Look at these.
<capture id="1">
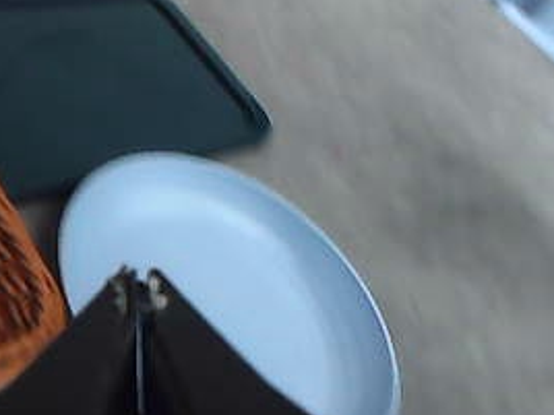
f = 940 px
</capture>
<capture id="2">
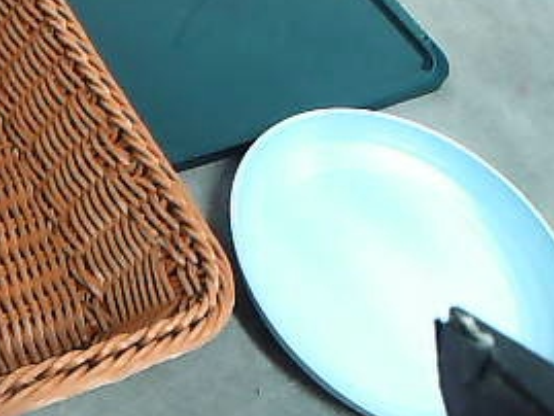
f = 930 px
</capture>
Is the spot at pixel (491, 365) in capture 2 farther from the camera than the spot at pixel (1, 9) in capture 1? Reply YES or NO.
NO
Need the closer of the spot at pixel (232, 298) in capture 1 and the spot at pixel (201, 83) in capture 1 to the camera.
The spot at pixel (232, 298) in capture 1
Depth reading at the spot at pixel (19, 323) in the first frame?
Roughly 0.374 meters
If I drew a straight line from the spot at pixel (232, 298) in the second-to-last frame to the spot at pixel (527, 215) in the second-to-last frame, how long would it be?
Roughly 0.353 meters
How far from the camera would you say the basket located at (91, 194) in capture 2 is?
Roughly 0.413 meters
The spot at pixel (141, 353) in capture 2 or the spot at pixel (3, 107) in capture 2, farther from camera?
The spot at pixel (3, 107) in capture 2
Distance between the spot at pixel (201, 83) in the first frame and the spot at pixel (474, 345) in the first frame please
Roughly 0.249 meters
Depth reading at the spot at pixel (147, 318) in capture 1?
Roughly 0.114 meters
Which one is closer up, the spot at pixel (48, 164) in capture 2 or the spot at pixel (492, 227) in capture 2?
The spot at pixel (48, 164) in capture 2
